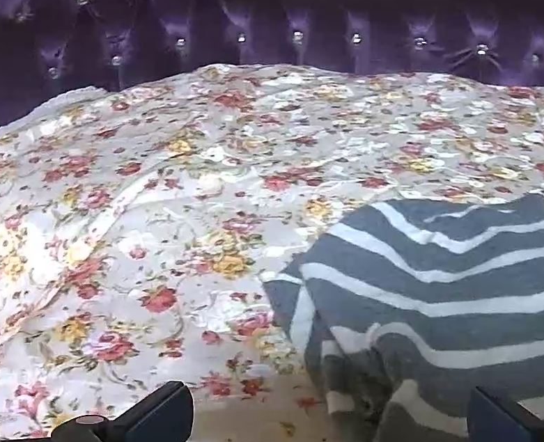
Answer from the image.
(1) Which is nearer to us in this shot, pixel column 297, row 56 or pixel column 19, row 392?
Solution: pixel column 19, row 392
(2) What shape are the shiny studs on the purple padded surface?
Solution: Small and round
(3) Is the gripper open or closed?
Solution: Open
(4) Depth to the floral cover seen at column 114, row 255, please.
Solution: 37 cm
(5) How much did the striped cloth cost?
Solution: Can't tell from the photo
